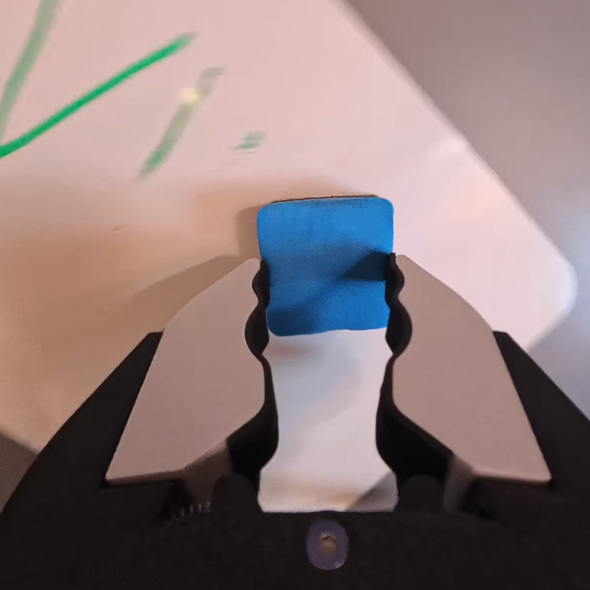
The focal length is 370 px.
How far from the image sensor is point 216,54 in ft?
0.440

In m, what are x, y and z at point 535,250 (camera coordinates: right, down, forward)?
(0.107, -0.020, 0.153)

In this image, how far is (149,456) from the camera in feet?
0.222

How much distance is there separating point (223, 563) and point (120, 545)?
1.7 cm

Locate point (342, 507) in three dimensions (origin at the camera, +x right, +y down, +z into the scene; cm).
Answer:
(2.7, 11.3, 19.7)

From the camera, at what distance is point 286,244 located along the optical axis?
134 millimetres

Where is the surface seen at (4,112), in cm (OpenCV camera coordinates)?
(-10.3, -6.6, 14.2)

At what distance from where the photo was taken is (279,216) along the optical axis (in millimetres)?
132

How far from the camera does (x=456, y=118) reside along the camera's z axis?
13.8cm

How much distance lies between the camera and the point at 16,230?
155 mm

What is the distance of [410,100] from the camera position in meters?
0.136

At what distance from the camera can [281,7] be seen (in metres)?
0.129

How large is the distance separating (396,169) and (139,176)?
3.97 inches

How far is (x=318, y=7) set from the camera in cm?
12.8
